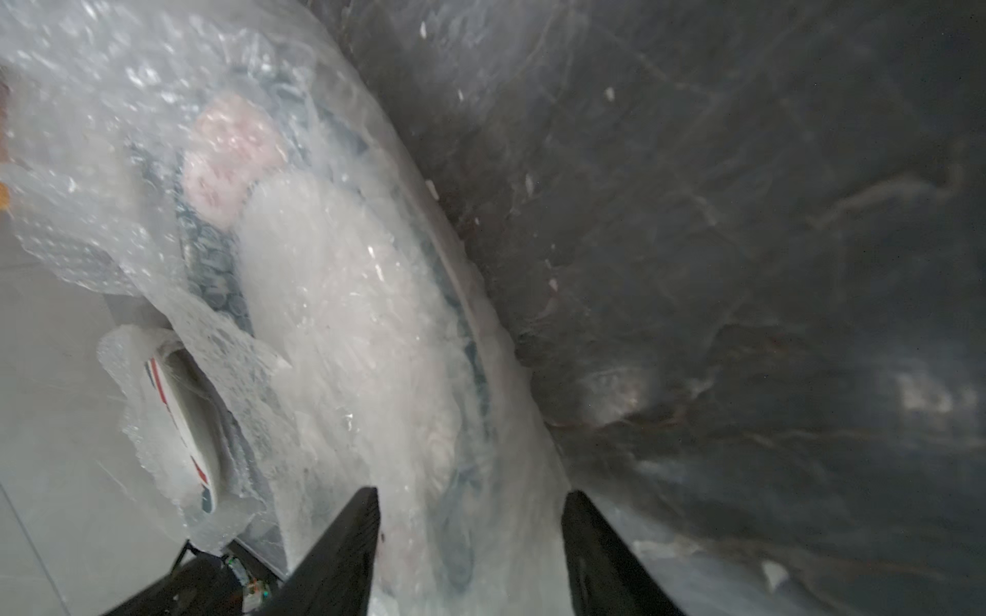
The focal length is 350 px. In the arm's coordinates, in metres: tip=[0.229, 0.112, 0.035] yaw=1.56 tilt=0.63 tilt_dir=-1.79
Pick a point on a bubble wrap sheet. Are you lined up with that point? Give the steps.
Bubble wrap sheet: pixel (213, 180)
Spot straight below the gripper: (524, 453)
Offset right in the picture: about -0.113 m
Offset up in the picture: about 0.078 m
Picture right, in the arm's axes = (cos(yaw), sin(yaw)) = (cos(1.56), sin(1.56)) = (0.011, 1.000)
Picture up, in the arm's axes = (-sin(yaw), cos(yaw)) = (-1.000, 0.011)
Move = offset right * picture right + offset up * picture up = -0.113 * (0.011, 1.000) + 0.078 * (-1.000, 0.011) = (-0.079, -0.112) m
Target = tip + move = (0.229, 0.112) + (-0.079, -0.112) = (0.150, 0.000) m
Distance to move = sqrt((-0.079)^2 + (-0.112)^2) = 0.137 m
Lined up (within 0.02 m)? 0.137 >= 0.02, so no
